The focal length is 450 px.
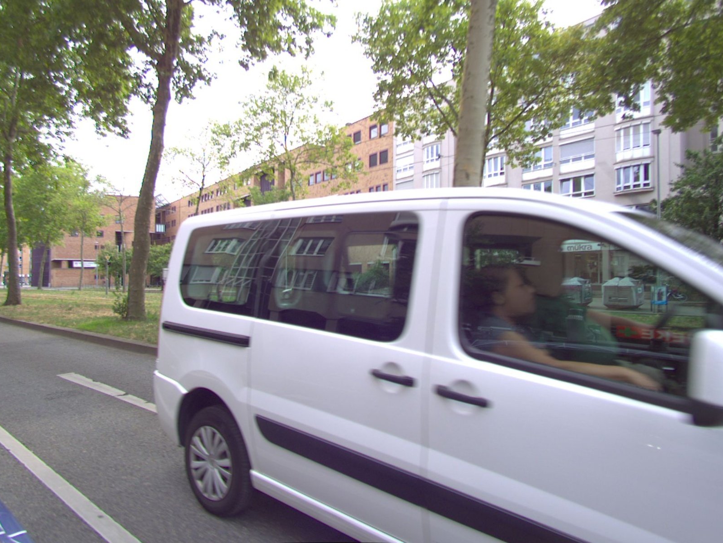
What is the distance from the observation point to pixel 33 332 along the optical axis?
40.8ft

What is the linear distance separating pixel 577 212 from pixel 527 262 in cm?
153

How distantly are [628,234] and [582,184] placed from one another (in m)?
0.23

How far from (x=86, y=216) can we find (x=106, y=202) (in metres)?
6.08

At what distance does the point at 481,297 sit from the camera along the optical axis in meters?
1.74

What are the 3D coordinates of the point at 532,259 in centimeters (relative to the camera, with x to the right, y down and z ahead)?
(116, -8, 313)

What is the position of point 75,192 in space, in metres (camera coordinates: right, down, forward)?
(-29.76, -7.98, 45.35)

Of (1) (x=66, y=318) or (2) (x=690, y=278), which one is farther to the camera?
(1) (x=66, y=318)

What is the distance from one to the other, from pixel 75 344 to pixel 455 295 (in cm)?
1094

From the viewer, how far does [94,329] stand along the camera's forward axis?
1119cm

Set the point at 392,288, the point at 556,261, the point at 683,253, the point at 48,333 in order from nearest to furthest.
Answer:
1. the point at 683,253
2. the point at 392,288
3. the point at 556,261
4. the point at 48,333

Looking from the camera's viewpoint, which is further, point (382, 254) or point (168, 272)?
point (168, 272)

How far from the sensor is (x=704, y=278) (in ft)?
4.46

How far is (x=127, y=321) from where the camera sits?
12.3 meters

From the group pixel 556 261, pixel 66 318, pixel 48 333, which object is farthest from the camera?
pixel 66 318

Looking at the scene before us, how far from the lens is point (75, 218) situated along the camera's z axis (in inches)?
1898

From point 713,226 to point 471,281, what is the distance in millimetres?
752

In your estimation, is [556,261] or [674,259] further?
[556,261]

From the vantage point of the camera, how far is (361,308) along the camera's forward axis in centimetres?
407

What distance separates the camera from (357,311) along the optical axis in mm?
4091

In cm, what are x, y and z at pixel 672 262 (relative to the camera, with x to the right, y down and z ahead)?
(95, -3, 143)

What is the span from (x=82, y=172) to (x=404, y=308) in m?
53.6

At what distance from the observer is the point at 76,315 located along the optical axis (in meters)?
15.8
